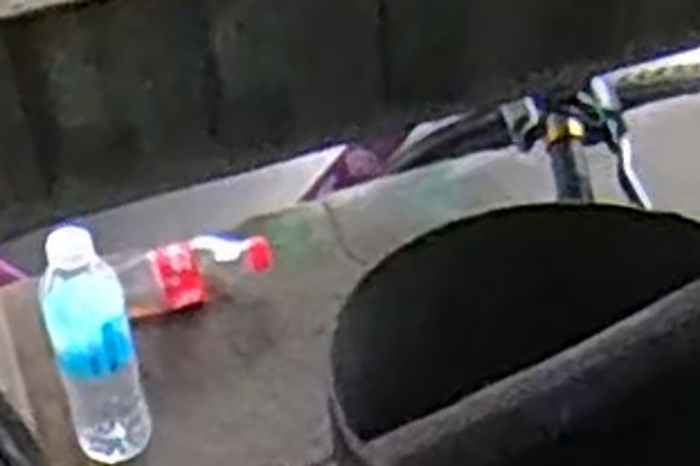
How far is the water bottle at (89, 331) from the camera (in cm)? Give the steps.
Endpoints: (65, 224), (115, 465)
Physical span: about 19.8 cm
Apparent span = sqrt((115 - 65)^2 + (465 - 224)^2) = 246 px
Focal length: about 1430 px
Distance from the camera = focal length * physical span / apparent span = 1430 * 19.8 / 246 = 115.1 cm
